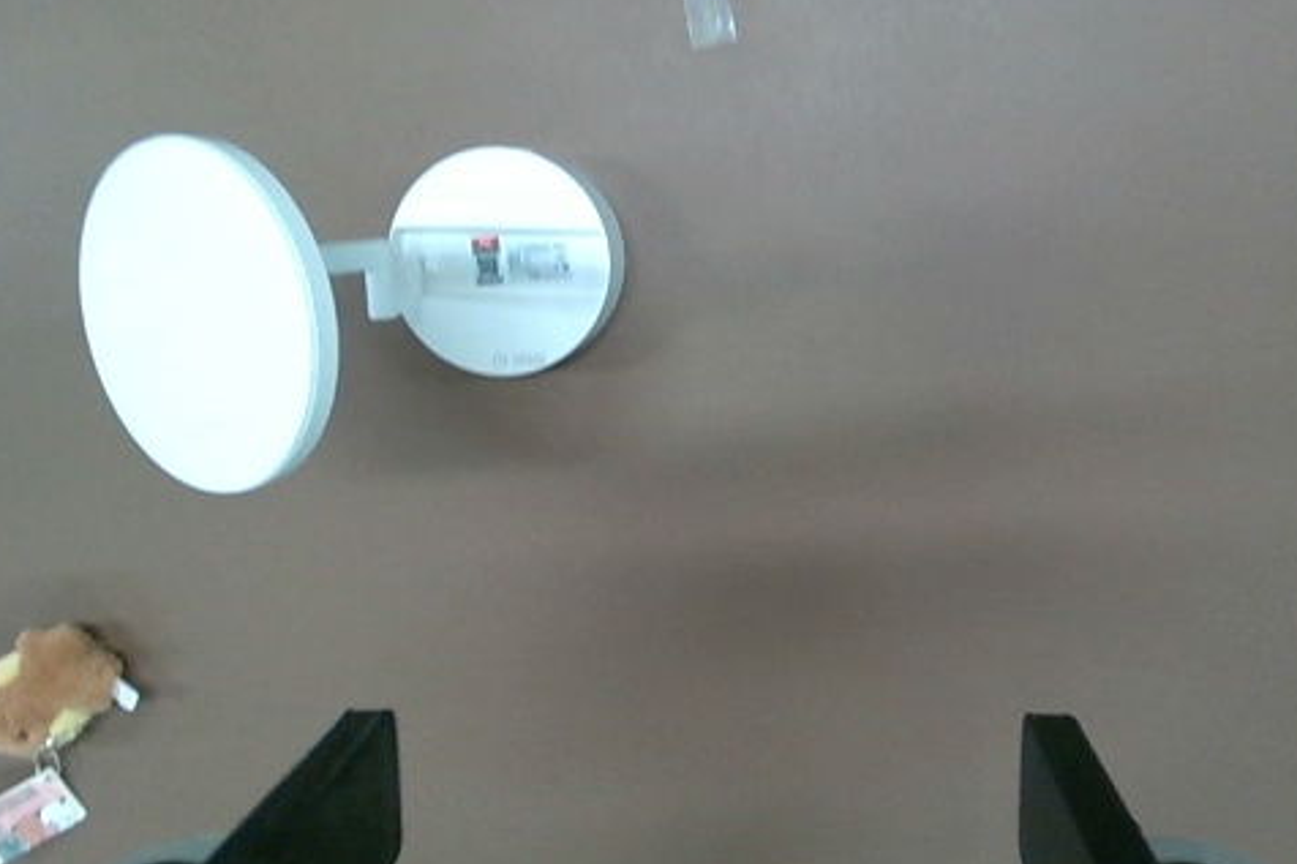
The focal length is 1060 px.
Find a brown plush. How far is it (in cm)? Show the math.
Pixel: (42, 693)
Edge pixels: (8, 654), (81, 732)
Size in pixels = √((81 - 8)² + (732 - 654)²) = 107 px
True size ≈ 6.0 cm
Distance = focal length × true size / size in pixels = 1060 × 6.0 / 107 = 59.4 cm
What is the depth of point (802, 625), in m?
0.593
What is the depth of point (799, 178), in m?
0.559
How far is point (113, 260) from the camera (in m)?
0.353
